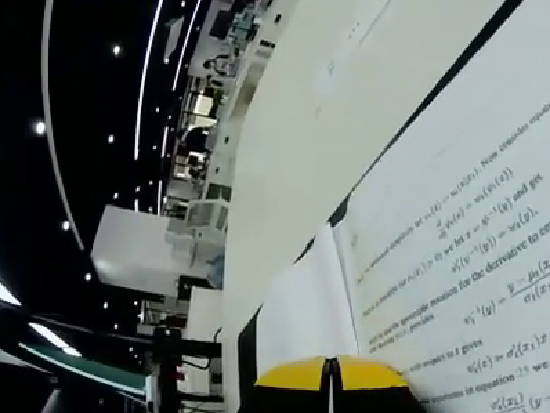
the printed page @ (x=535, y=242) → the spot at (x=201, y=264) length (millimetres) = 4374
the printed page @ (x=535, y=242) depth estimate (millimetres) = 47
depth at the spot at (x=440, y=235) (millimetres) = 79
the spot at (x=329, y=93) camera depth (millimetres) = 236
